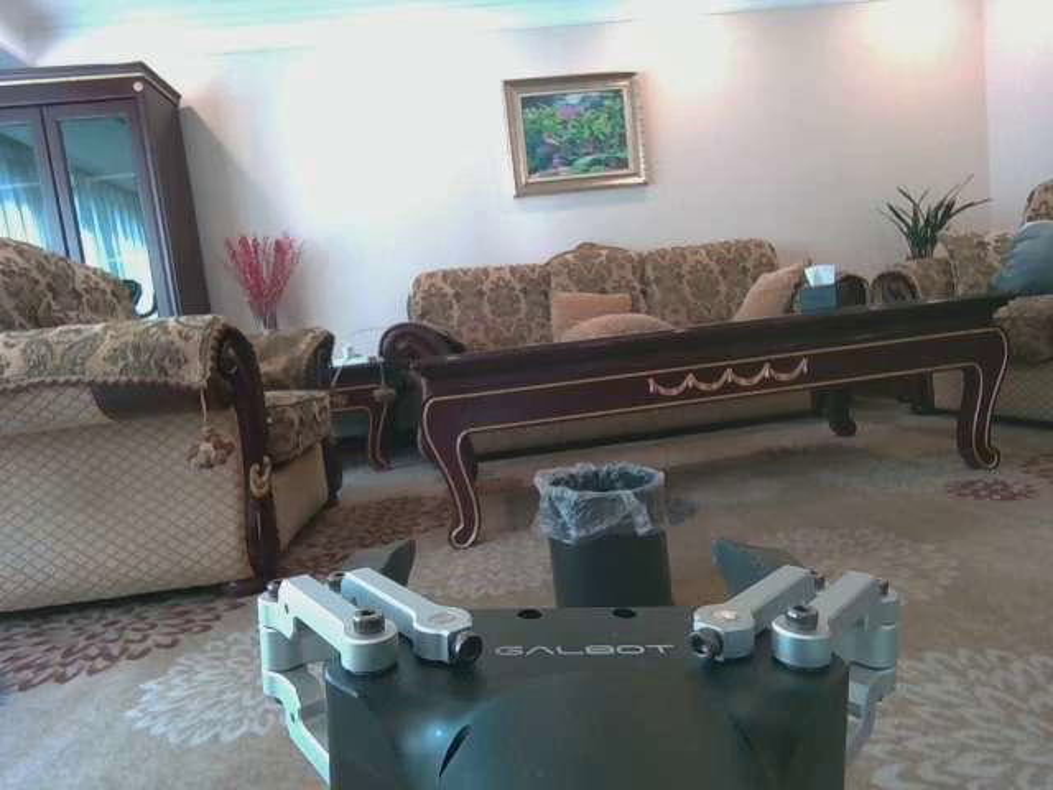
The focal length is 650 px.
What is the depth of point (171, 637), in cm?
135.7
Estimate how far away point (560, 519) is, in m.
1.12
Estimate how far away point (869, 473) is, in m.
2.00
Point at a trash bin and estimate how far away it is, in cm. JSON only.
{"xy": [601, 514], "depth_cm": 111.7}
